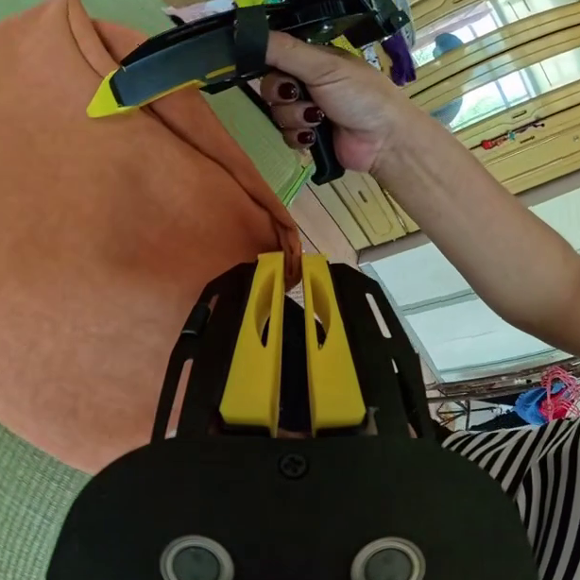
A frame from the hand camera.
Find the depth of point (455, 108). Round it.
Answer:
114 cm
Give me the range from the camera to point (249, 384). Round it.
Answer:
7 cm
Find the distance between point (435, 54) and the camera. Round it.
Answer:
94 cm
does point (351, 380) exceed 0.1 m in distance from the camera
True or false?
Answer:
false
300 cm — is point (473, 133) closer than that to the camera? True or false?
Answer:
true
